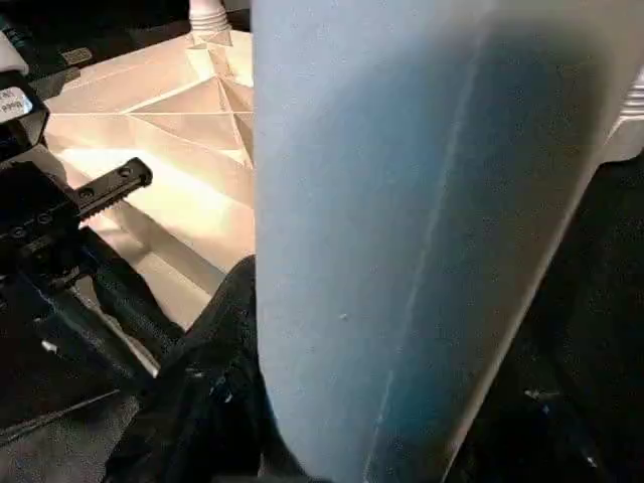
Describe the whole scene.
A long, smooth, pale object with a bluish tint and a faint seam line fills much of the view. Behind it is a brightly lit beige plastic piece with raised ribs and a white ridged part at the top. Black mechanical parts are at the left, and the surroundings are dark.

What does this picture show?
It shows a close-up of a long, pale, smooth object in front of a beige ribbed plastic piece, with black mechanical parts at the left.

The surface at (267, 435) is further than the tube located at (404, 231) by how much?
Roughly 1.1 inches.

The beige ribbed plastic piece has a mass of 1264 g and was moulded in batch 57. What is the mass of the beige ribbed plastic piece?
Its mass is 1264 g.

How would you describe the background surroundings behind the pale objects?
Dark, mostly black surroundings

